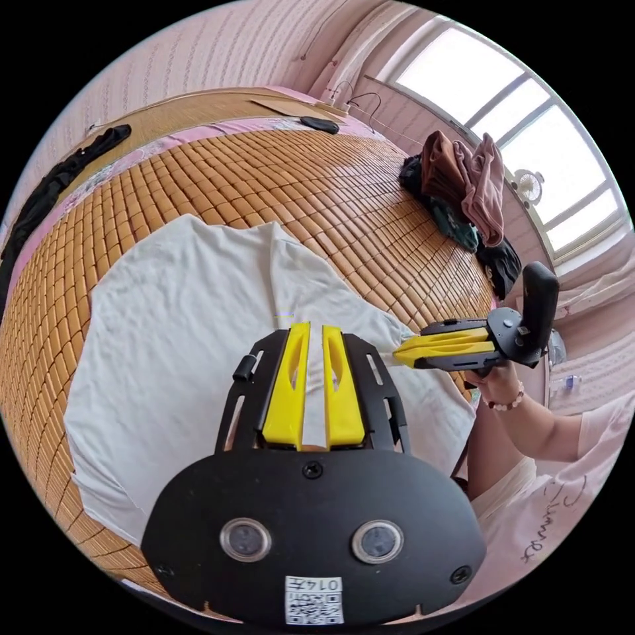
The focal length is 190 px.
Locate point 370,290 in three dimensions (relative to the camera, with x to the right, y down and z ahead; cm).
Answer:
(7.4, -4.9, 26.2)

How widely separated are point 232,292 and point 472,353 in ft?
0.832

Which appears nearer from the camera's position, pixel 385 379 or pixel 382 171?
pixel 385 379

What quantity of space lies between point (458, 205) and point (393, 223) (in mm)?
240

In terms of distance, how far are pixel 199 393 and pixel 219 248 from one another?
164mm

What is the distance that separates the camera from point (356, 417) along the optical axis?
0.219 ft

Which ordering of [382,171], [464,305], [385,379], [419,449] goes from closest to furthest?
[385,379] < [419,449] < [464,305] < [382,171]

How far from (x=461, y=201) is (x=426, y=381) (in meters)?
0.472

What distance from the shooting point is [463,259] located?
0.453m

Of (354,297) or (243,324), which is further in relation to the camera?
(354,297)

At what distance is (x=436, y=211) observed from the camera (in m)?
0.426

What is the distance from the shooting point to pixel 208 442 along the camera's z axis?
0.136 meters

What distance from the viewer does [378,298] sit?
26.3 centimetres

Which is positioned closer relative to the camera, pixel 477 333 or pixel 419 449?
pixel 477 333

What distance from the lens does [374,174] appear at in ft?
1.349

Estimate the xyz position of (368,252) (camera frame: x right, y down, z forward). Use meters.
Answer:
(0.079, -0.118, 0.288)

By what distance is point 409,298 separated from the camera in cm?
28.9

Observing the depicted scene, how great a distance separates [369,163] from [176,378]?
2.212 ft

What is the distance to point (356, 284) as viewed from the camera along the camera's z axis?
0.256 m

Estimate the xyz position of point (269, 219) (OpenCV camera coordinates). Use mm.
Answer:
(-71, -148, 236)

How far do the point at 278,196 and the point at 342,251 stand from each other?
0.139 metres

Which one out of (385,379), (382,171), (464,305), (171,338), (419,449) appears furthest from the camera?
(382,171)

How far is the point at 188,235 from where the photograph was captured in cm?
17.6
